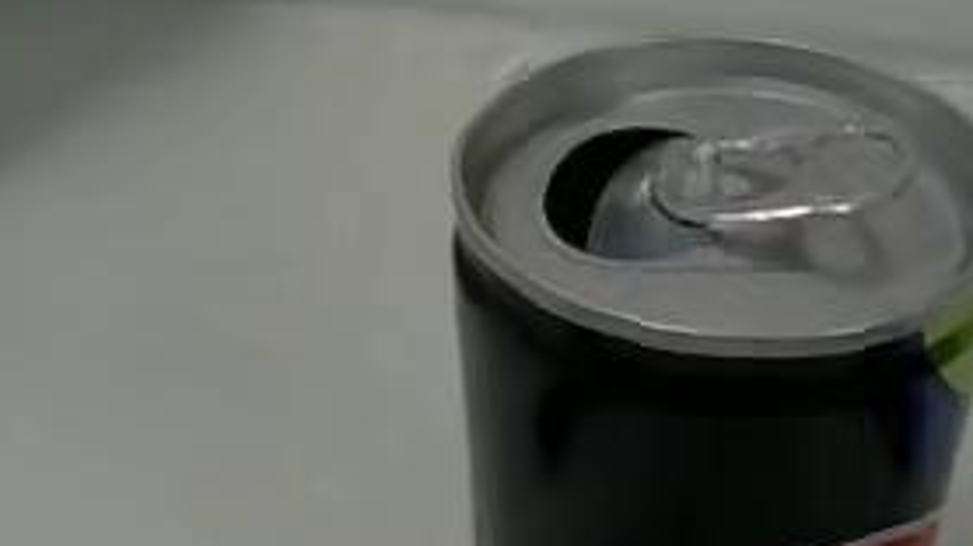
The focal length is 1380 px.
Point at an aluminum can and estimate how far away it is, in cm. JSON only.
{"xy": [729, 495], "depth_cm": 11.9}
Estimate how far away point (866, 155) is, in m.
0.134
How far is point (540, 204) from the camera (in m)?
0.125
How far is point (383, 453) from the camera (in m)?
0.244
